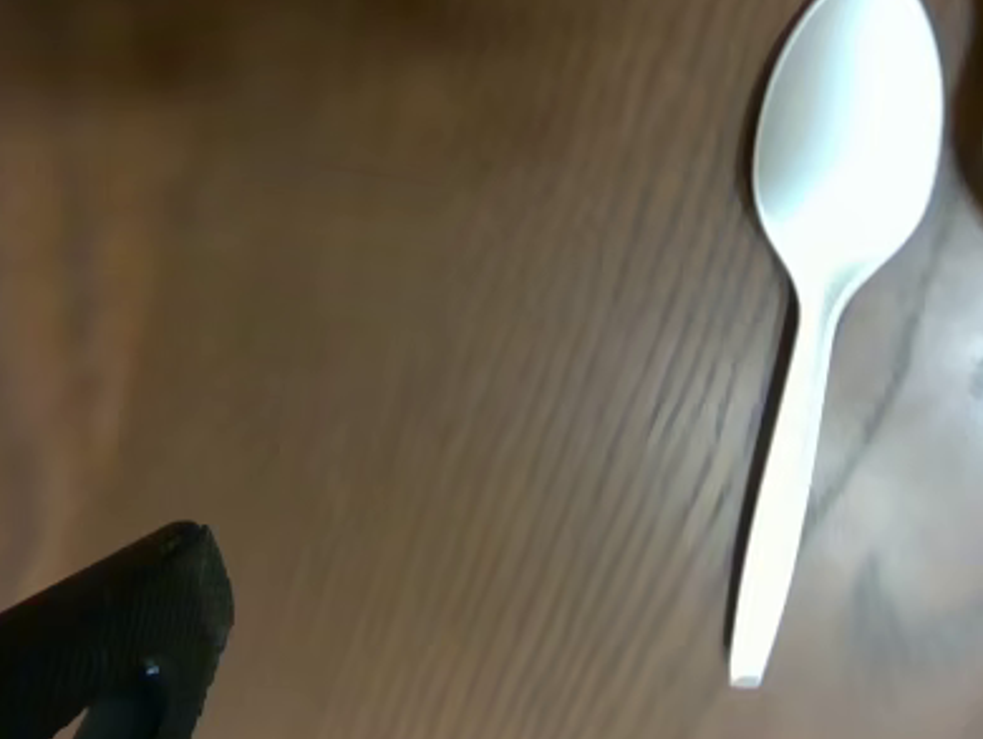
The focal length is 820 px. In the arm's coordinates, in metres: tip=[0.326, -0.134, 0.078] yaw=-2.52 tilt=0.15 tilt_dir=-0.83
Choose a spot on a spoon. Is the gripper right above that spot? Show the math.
Spoon: pixel (850, 114)
Going straight down, the gripper lands at: (604, 333)
Error right in the image: about 0.049 m
Error up in the image: about 0.048 m
Image right, in the arm's axes = (cos(yaw), sin(yaw)) = (cos(-2.52), sin(-2.52)) = (-0.813, -0.582)
Image up, in the arm's axes = (-sin(yaw), cos(yaw)) = (0.582, -0.813)
Move = error right * image right + error up * image up = 0.049 * (-0.813, -0.582) + 0.048 * (0.582, -0.813) = (-0.012, -0.068) m
Goal = tip + move = (0.326, -0.134) + (-0.012, -0.068) = (0.314, -0.202) m
Length of the move = sqrt((-0.012)^2 + (-0.068)^2) = 0.069 m
Lined up (within 0.02 m)? 0.069 >= 0.02, so no
